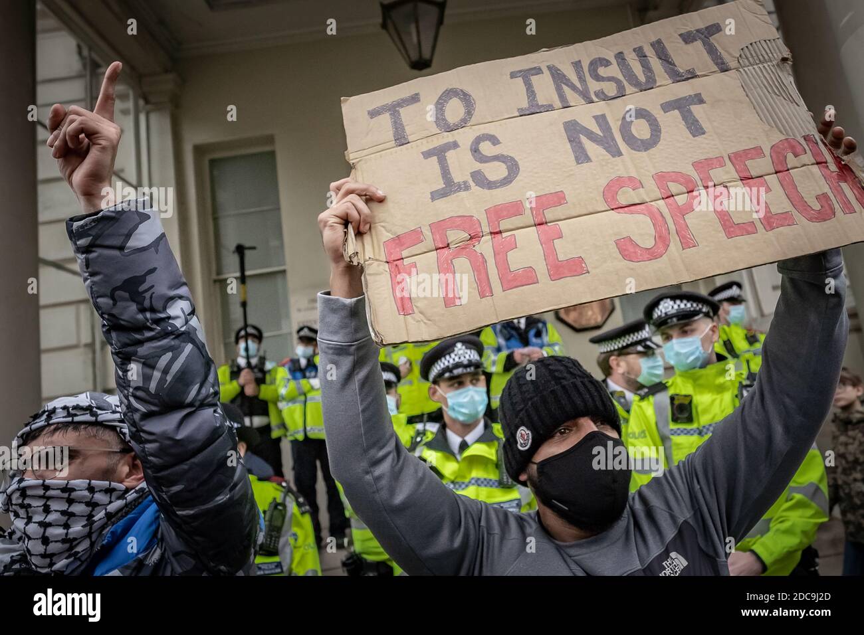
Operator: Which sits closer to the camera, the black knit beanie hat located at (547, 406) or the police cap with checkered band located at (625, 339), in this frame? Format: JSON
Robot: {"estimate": "black knit beanie hat"}
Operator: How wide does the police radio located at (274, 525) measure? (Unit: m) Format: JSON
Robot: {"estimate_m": 0.058}
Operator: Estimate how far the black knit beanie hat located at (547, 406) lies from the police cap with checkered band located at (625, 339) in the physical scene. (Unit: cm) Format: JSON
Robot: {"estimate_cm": 233.7}
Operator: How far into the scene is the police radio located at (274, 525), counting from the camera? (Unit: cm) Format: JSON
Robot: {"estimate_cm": 317.2}
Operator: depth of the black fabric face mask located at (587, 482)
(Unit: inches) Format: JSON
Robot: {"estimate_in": 64.9}
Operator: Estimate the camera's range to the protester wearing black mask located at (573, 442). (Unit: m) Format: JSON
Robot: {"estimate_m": 1.714}
